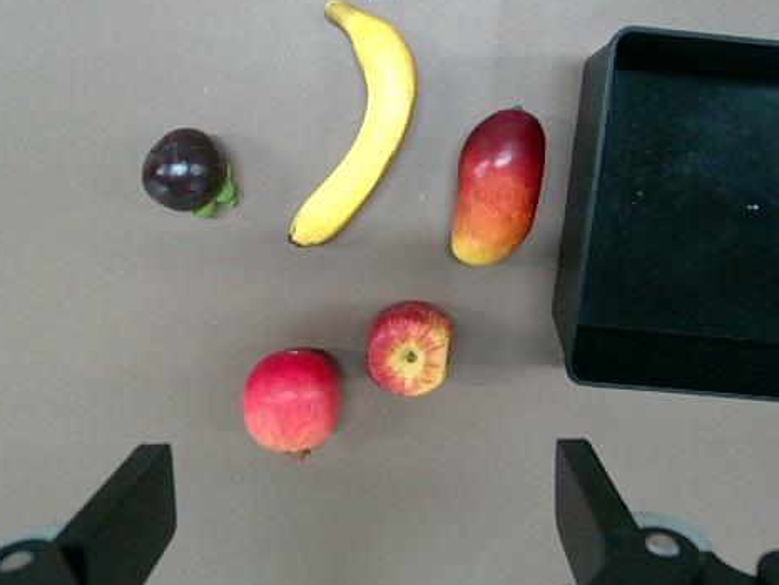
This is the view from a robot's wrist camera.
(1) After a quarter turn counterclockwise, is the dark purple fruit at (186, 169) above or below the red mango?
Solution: below
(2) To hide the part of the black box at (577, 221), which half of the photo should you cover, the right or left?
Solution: right
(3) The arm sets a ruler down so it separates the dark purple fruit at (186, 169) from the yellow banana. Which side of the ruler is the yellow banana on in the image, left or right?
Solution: right
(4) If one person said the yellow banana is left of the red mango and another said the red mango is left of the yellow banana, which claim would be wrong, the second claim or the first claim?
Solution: the second claim
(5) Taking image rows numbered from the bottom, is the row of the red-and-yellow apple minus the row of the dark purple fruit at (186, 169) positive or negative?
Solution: negative
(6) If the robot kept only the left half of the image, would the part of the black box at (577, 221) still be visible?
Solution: no
